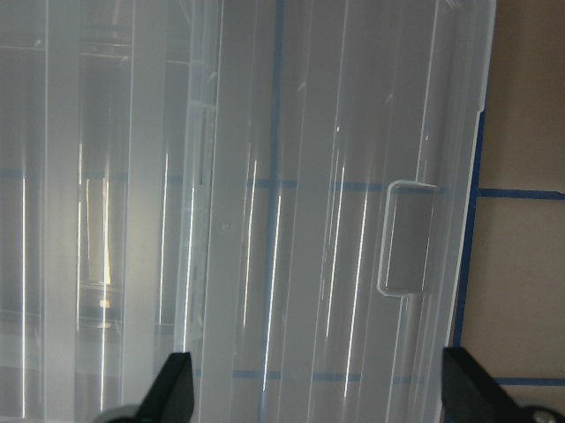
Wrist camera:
### Which is at a greater distance from the camera, the point at column 482, row 397 or the point at column 488, row 222?
The point at column 488, row 222.

### i need the depth for the point at column 485, row 160
Use centimetres. Roughly is fine. Don't use digits.
Forty-eight centimetres.

### Can you tell if the point at column 286, row 28 is more than 90 centimetres away from the camera?
No.

### What's the range from the camera to the point at column 512, row 242, in centimetres? Roughly is fine. Don't use digits.
Fifty centimetres.

### What's the spatial distance between the point at column 485, row 160 and the point at column 506, row 123, in centimetres? Roughly is fine. Don't use digits.
Five centimetres.

### Please verify whether the lens is less than 20 centimetres from the point at column 506, row 123.
No.

### distance from camera to the point at column 500, row 307, in centimetres? Roughly is fine. Don't use digits.
Fifty-one centimetres.

